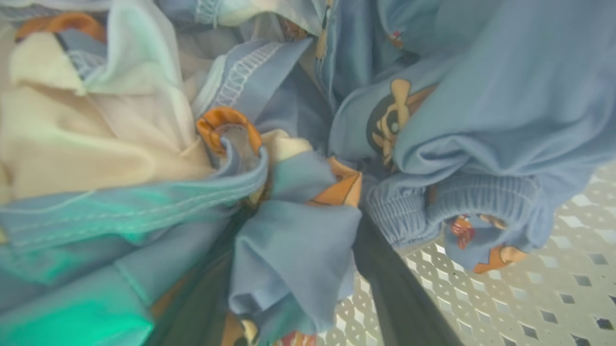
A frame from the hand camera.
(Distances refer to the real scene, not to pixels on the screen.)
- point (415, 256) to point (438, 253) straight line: 0.7 in
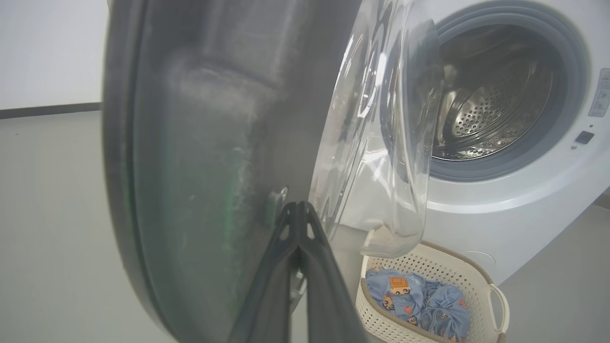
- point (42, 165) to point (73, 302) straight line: 24.1 in
